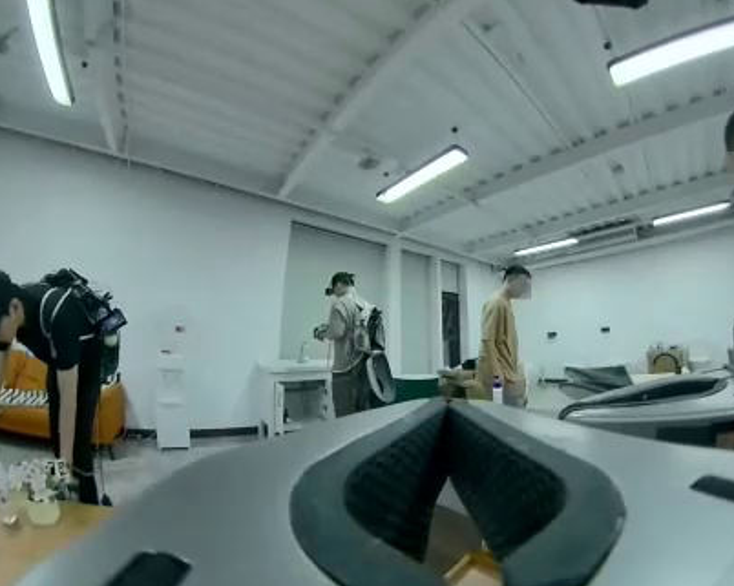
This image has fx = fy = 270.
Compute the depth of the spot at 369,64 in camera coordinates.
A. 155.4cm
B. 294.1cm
A.
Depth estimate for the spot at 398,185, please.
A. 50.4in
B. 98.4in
B.
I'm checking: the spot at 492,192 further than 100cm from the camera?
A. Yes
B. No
A.
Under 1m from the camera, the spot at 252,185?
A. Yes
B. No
B.
